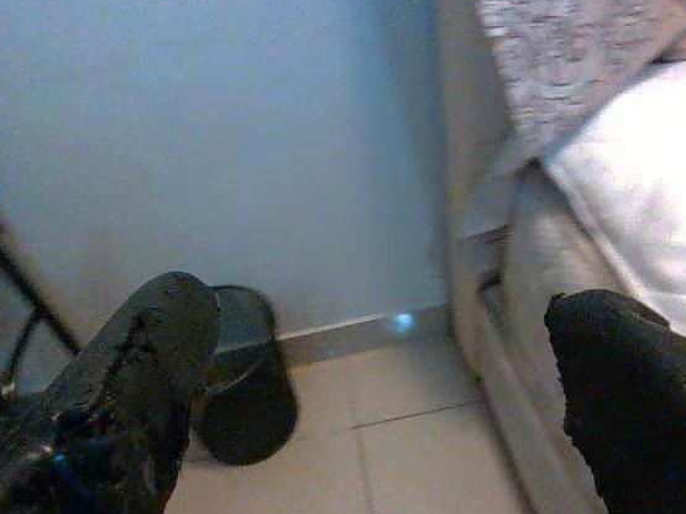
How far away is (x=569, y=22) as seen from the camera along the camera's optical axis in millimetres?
457

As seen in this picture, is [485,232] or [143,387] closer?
[143,387]

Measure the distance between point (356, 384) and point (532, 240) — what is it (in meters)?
0.541

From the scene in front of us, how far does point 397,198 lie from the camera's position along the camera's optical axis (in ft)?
2.827

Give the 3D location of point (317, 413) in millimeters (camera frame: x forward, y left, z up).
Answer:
(954, 50, -300)

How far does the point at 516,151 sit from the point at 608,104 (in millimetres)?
97

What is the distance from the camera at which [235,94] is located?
29.19 inches

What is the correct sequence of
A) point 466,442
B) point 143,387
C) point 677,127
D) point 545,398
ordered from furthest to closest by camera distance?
point 466,442, point 545,398, point 677,127, point 143,387

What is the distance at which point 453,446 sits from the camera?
855 mm

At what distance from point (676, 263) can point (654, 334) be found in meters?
0.362

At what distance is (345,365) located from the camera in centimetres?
103.0

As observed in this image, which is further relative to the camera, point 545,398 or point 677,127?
point 545,398

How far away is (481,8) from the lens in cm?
45.9

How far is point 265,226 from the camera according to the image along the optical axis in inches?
34.31

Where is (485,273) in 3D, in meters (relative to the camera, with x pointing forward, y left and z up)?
(0.731, -0.208, -0.025)

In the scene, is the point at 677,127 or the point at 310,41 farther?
the point at 310,41

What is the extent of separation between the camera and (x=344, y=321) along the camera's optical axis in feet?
3.263

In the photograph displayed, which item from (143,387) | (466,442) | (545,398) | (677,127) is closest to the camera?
(143,387)

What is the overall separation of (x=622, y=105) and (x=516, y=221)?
0.166 meters

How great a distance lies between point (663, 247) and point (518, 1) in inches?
10.14

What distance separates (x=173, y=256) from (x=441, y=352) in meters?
0.548

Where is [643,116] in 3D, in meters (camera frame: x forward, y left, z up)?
(0.460, -0.280, 0.131)

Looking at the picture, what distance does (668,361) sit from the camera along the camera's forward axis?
69mm
